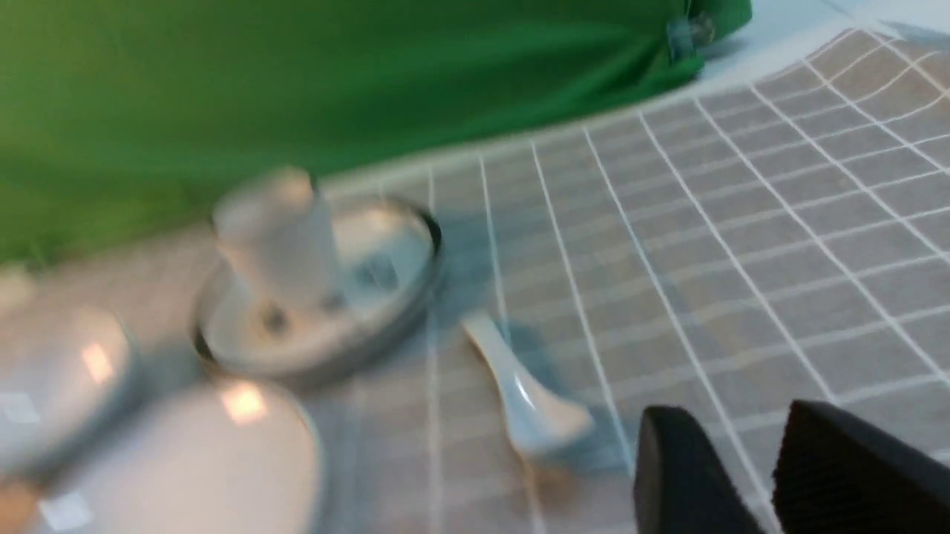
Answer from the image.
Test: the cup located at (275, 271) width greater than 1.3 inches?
yes
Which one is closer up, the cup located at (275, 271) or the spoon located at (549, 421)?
spoon
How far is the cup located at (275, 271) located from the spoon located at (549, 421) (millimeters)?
217
